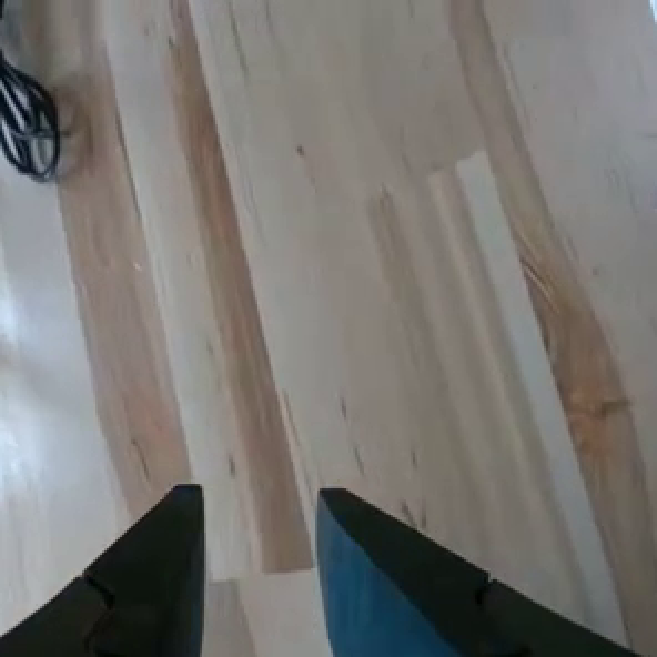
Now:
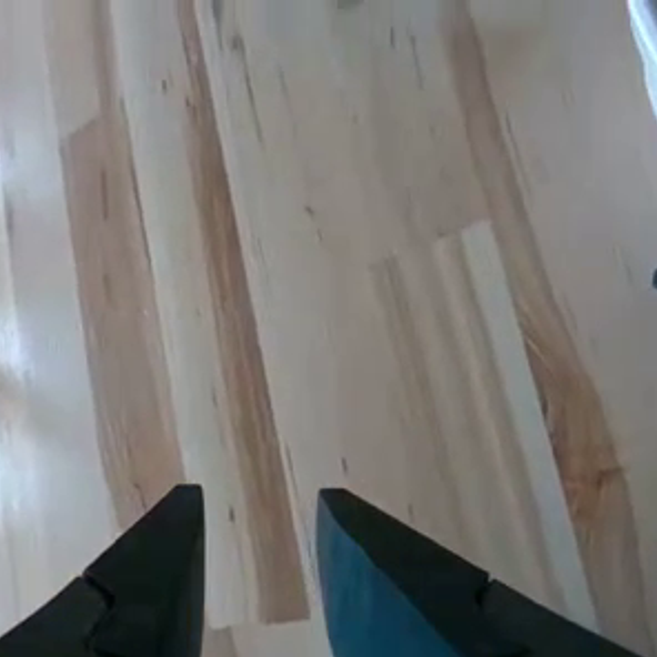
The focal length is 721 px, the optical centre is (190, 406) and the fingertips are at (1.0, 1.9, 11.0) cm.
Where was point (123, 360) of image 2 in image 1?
[116, 317]
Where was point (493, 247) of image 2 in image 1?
[490, 178]
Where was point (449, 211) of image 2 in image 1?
[444, 144]
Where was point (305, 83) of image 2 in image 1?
[291, 16]
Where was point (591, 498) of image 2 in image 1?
[596, 430]
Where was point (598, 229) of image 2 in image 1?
[599, 151]
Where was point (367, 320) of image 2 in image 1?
[362, 259]
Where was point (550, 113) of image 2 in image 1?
[547, 34]
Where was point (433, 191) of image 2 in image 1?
[428, 125]
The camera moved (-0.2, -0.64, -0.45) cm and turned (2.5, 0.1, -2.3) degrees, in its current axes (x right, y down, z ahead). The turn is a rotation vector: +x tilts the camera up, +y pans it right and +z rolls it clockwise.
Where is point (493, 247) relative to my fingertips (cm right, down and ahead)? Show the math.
Match in image 1: (490, 178)
Lens distortion: small
Corrected for the turn = (490, 178) rotated by (-2.5, -0.1, 2.3) degrees = (493, 224)
Disparity in y = 224 - 247 = -23 px
Pixels from centre = 224 - 406 = -182 px
Depth = (focal length * move down - pixels from centre * move ahead) / disparity = (721 * (-0.64) - (-182) * (-0.45)) / (-23) = (-461.44 - 81.9) / (-23) = -543.34 / (-23) = 23.6 cm
Right of the camera = (x - centre x) * depth / focal length = (493 - 190) * 23.6 / 721 = 9.9 cm
Down from the camera = (y - centre y) * depth / focal length = (247 - 406) * 23.6 / 721 = -5.2 cm
Offset = (right, down, depth) - fingertips = (9.9, -5.2, 23.6) - (1.0, 1.9, 11.0) = (8.9, -7.1, 12.6) cm
Between the fingers? no
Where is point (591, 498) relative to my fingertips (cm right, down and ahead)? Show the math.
Match in image 1: (596, 430)
Lens distortion: small
Corrected for the turn = (596, 430) rotated by (-2.5, -0.1, 2.3) degrees = (594, 478)
Disparity in y = 478 - 498 = -20 px
Pixels from centre = 478 - 406 = 72 px
Depth = (focal length * move down - pixels from centre * move ahead) / disparity = (721 * (-0.64) - 72 * (-0.45)) / (-20) = (-461.44 - (-32.4)) / (-20) = -429.04 / (-20) = 21.5 cm
Right of the camera = (x - centre x) * depth / focal length = (591 - 190) * 21.5 / 721 = 12.0 cm
Down from the camera = (y - centre y) * depth / focal length = (498 - 406) * 21.5 / 721 = 2.7 cm
Offset = (right, down, depth) - fingertips = (12.0, 2.7, 21.5) - (1.0, 1.9, 11.0) = (11.0, 0.8, 10.5) cm
Between the fingers? no
